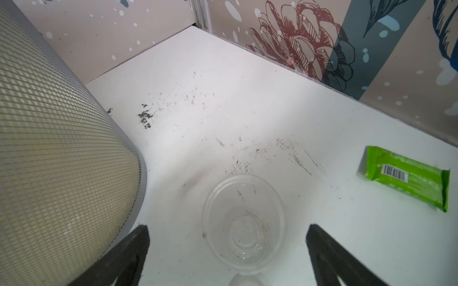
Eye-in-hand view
Estimate how much forward motion is left before the fingertips draw even with the empty jar at (244, 218). (Unit: inches)
3.1 inches
Find the left/right offset of the empty jar at (244, 218) relative to the tips of the gripper. (Unit: inches)
0.8 inches to the right
